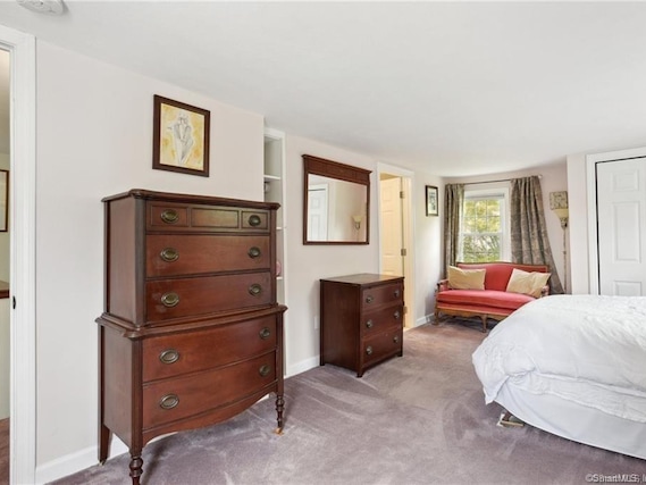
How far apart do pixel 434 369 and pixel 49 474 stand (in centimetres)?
290

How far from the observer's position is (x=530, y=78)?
223cm

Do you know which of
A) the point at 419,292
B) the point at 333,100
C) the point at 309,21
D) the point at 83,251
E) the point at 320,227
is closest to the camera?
the point at 309,21

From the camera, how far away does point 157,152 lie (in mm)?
2240

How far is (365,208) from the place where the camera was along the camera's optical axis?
4.19 m

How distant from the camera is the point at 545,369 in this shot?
2135mm

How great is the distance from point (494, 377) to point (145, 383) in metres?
2.06

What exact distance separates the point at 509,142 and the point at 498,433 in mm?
2770

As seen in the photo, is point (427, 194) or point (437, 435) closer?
point (437, 435)

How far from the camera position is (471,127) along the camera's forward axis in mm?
3189

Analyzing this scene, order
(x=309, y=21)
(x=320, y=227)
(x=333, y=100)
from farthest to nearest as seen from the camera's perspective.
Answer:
1. (x=320, y=227)
2. (x=333, y=100)
3. (x=309, y=21)

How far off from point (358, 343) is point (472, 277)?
2625 millimetres

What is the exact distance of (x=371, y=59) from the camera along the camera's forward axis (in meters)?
1.98

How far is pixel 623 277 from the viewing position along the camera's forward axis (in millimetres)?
3998

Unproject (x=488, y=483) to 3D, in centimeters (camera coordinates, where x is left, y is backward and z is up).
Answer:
(-83, -178, -120)

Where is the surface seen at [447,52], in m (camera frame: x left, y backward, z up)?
(-0.67, -1.91, 1.01)

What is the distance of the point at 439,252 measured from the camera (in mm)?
5732

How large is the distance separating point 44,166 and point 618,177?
205 inches

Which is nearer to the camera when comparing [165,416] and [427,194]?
[165,416]

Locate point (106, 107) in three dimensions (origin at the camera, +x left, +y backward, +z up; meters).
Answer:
(1.24, -2.05, 0.77)

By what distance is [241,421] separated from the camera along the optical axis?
2450mm

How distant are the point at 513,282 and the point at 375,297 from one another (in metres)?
2.47
